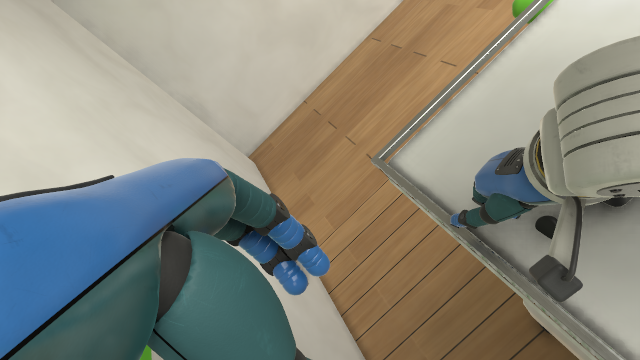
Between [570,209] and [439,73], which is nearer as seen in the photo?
[570,209]

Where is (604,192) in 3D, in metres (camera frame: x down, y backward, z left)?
(0.007, -0.187, -0.153)

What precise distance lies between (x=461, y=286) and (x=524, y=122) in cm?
97.3

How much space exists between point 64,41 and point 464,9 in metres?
2.141

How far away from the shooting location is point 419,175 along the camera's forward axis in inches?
20.69

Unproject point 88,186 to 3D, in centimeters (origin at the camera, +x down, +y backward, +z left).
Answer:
(0.2, -8.4, 5.6)

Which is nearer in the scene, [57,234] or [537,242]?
[57,234]

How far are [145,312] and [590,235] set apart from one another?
1.395 ft

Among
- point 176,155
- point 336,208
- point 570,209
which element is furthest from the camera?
point 336,208

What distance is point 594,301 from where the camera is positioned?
0.326 metres

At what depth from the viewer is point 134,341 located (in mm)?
65

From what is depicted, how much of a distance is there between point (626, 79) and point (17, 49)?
145.3 cm

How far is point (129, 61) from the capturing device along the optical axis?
2133 mm

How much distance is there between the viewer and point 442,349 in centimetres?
120.9

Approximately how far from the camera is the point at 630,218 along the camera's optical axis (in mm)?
343

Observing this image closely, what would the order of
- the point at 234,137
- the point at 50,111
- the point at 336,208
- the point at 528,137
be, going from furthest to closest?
the point at 234,137 > the point at 336,208 > the point at 50,111 > the point at 528,137

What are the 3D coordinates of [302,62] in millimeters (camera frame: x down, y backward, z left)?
(-873, -2579, 130)

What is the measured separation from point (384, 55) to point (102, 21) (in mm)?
1743

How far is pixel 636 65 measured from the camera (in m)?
0.163

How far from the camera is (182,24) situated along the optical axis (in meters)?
2.150

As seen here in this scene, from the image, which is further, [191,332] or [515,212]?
[515,212]

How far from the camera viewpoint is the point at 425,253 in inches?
56.61

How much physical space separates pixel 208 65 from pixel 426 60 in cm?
141.2
